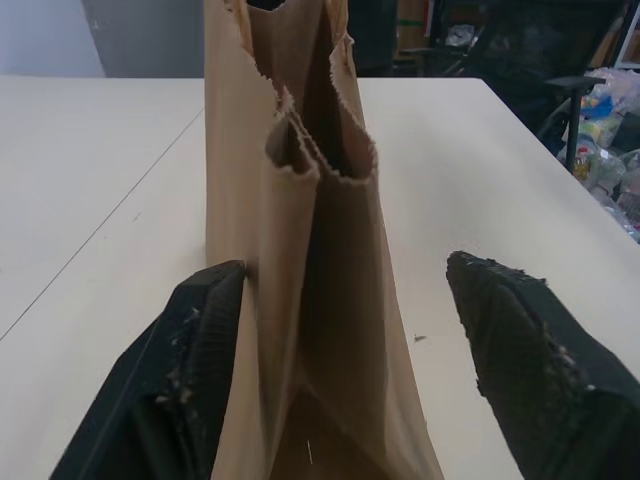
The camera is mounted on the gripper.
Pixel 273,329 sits 85 millimeters from the camera.
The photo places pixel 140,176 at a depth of 382 millimeters.
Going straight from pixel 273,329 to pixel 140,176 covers 349 millimeters.
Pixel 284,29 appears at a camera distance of 97 millimeters.
